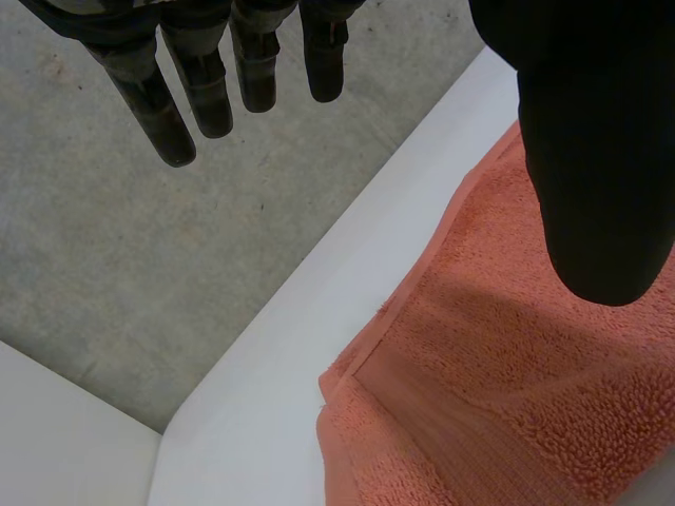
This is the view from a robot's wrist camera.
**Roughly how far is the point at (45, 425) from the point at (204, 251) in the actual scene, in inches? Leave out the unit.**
10.9

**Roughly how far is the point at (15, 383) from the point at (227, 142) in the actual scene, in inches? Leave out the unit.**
15.8

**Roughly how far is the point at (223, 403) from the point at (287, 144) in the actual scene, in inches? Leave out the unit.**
14.4

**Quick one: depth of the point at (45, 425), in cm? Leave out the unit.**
46.9

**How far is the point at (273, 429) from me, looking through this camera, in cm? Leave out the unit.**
36.9

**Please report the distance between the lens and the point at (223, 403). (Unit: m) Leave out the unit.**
0.500

